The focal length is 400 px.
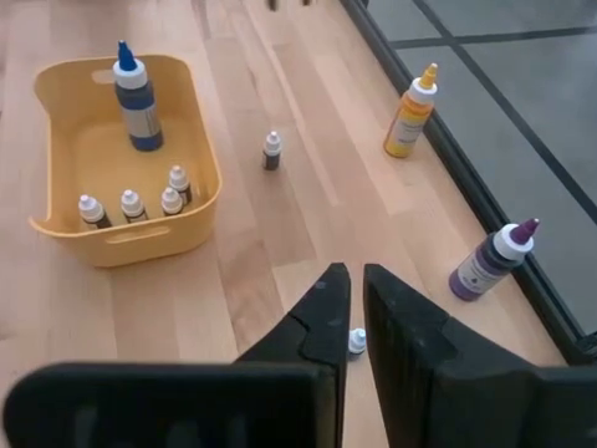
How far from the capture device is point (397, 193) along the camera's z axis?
1.496ft

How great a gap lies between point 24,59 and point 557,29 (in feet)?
9.52

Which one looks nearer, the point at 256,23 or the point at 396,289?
the point at 396,289

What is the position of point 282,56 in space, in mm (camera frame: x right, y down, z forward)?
(-21, -237, 572)

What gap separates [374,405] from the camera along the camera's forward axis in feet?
1.07

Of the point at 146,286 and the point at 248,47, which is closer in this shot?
the point at 146,286

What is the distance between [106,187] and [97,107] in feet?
0.30

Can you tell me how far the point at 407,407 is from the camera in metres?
0.07

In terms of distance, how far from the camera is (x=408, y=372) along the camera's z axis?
0.232 ft

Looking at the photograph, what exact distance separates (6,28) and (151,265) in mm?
411

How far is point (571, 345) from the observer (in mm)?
361

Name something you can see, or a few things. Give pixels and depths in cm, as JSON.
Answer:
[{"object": "purple bottle", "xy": [490, 263], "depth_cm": 33.9}, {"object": "orange squeeze bottle", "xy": [412, 115], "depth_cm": 43.6}]

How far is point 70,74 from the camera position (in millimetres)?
398

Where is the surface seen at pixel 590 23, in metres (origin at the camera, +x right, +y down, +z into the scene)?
(1.879, -1.293, 2.505)

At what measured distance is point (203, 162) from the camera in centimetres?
40.8

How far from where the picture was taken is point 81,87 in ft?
1.35

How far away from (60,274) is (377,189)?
323 mm

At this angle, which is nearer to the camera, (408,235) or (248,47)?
(408,235)
